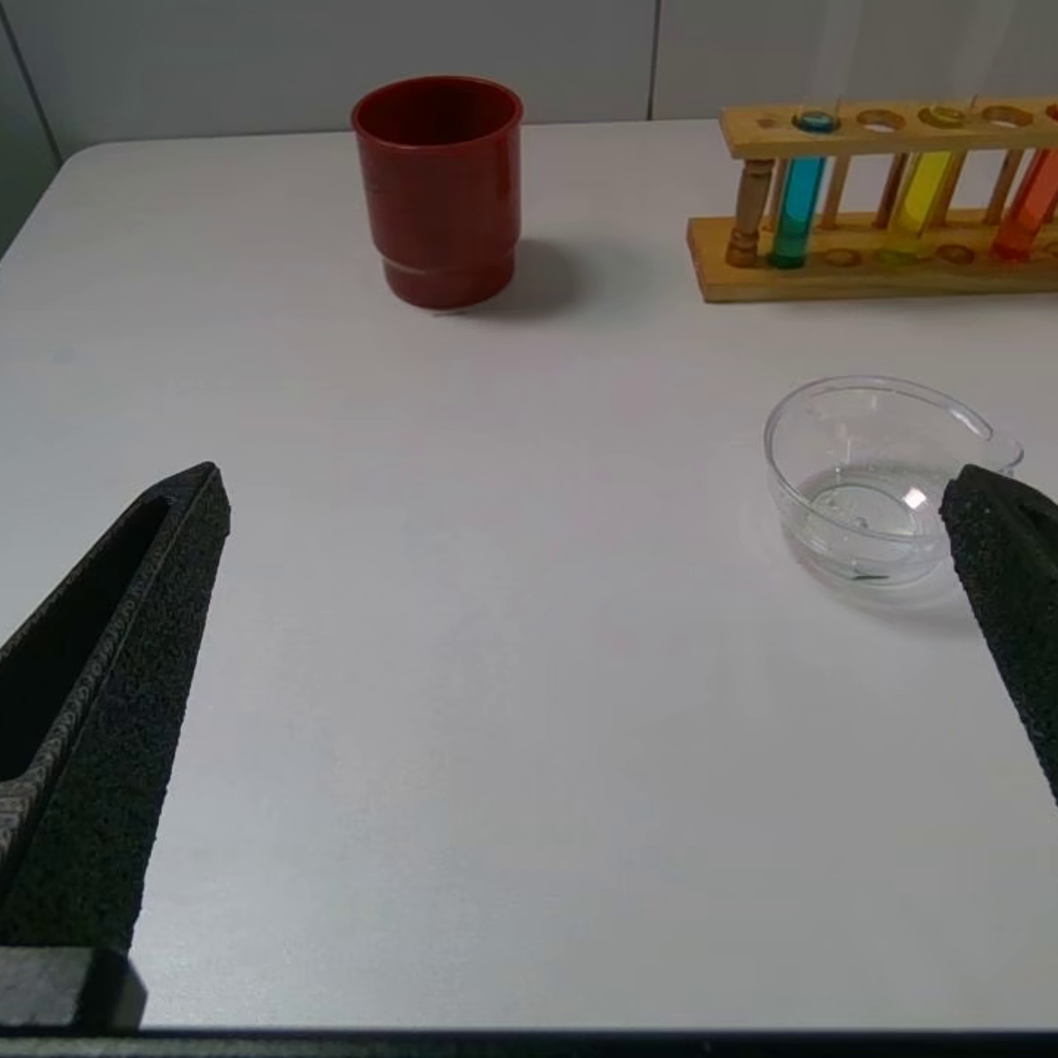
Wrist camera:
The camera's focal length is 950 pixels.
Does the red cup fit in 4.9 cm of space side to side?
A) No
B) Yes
A) No
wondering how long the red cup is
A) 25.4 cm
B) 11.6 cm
B) 11.6 cm
